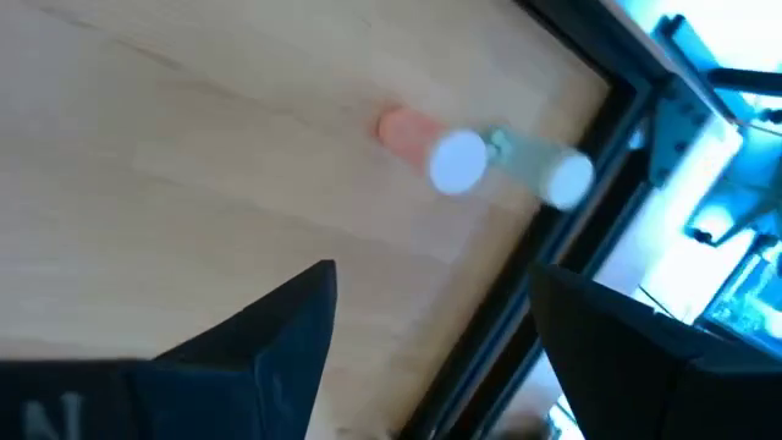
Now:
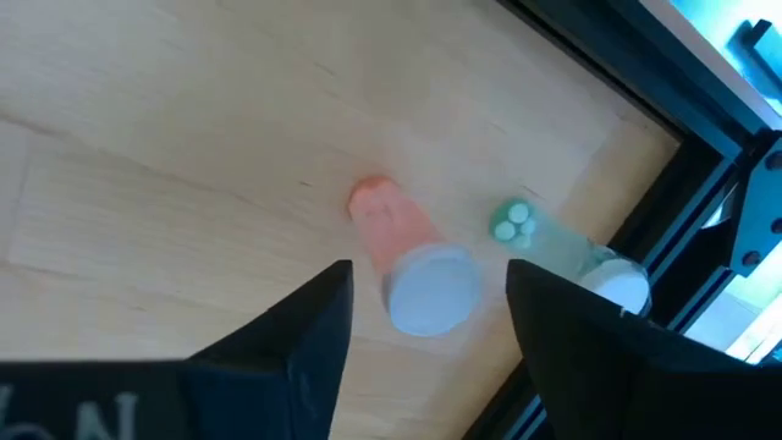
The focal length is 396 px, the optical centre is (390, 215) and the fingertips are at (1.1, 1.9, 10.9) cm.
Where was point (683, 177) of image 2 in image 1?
[613, 112]
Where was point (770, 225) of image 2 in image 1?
[674, 146]
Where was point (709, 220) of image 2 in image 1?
[632, 143]
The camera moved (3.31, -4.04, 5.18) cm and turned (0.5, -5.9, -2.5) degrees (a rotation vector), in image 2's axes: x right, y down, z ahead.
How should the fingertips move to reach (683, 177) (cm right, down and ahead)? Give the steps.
In image 1: (613, 112)
Lens distortion: small
Corrected for the turn = (613, 112) rotated by (-0.5, 5.9, 2.5) degrees = (674, 120)
Disparity in y = 120 - 177 = -57 px
Pixels from centre = 120 - 215 = -95 px
Depth = (focal length × move down - pixels from centre × move ahead) / disparity = (396 × (-4.04) - (-95) × 5.18) / (-57) = (-1599.84 - (-492.1)) / (-57) = -1107.74 / (-57) = 19.4 cm
Right of the camera ≈ 14.6 cm
Down from the camera ≈ -1.9 cm
Offset = (right, down, depth) - fingertips = (14.6, -1.9, 19.4) - (1.1, 1.9, 10.9) = (13.5, -3.8, 8.5) cm
Would closing now pinch that exact spot? no
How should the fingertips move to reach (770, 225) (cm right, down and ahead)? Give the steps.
In image 1: (674, 146)
Lens distortion: small
Corrected for the turn = (674, 146) rotated by (-0.5, 5.9, 2.5) degrees = (743, 158)
Disparity in y = 158 - 225 = -67 px
Pixels from centre = 158 - 215 = -57 px
Depth = (focal length × move down - pixels from centre × move ahead) / disparity = (396 × (-4.04) - (-57) × 5.18) / (-67) = (-1599.84 - (-295.26)) / (-67) = -1304.58 / (-67) = 19.5 cm
Right of the camera ≈ 19.1 cm
Down from the camera ≈ 0.5 cm
Offset = (right, down, depth) - fingertips = (19.1, 0.5, 19.5) - (1.1, 1.9, 10.9) = (18.0, -1.4, 8.6) cm
Would closing now pinch that exact spot? no
